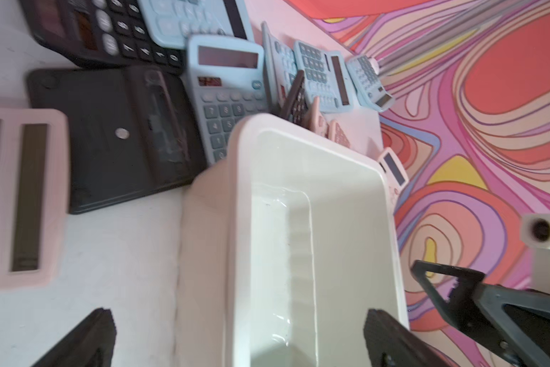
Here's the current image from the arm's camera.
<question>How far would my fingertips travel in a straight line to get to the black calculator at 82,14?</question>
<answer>27.6cm.</answer>
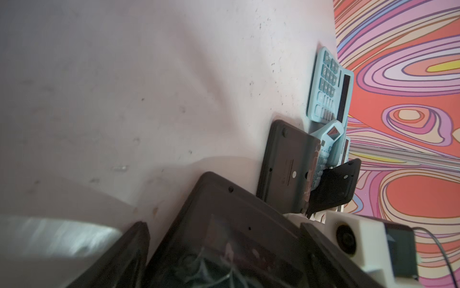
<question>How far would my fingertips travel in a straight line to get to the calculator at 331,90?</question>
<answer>32.5cm.</answer>
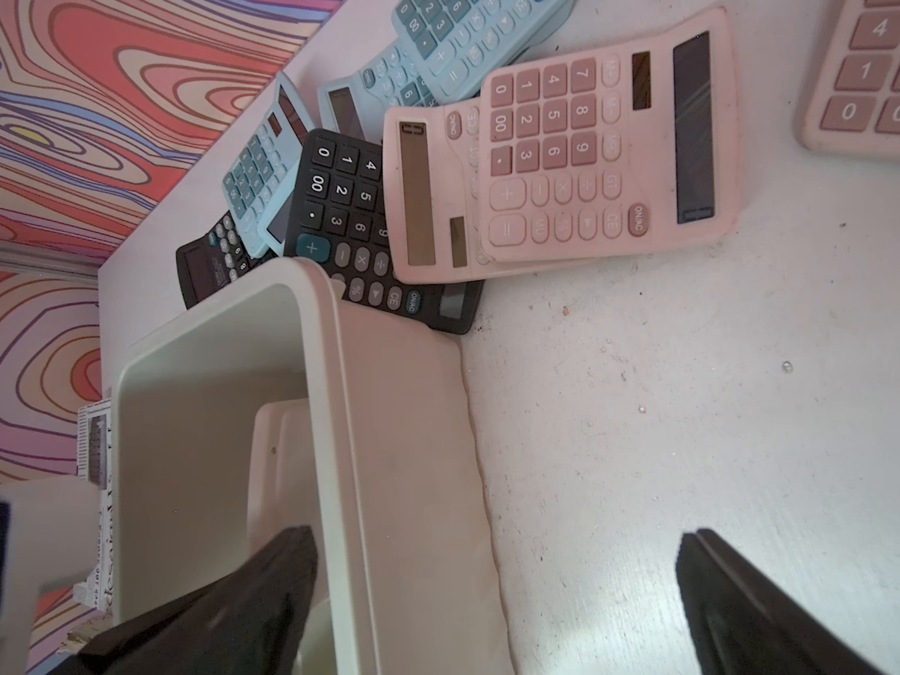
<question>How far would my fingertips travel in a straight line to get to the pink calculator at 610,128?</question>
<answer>21.9cm.</answer>
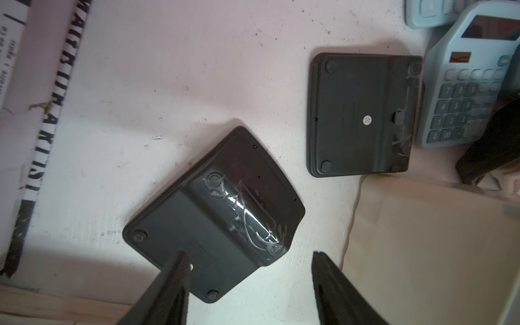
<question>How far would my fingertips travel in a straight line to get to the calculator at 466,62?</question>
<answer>30.3cm.</answer>
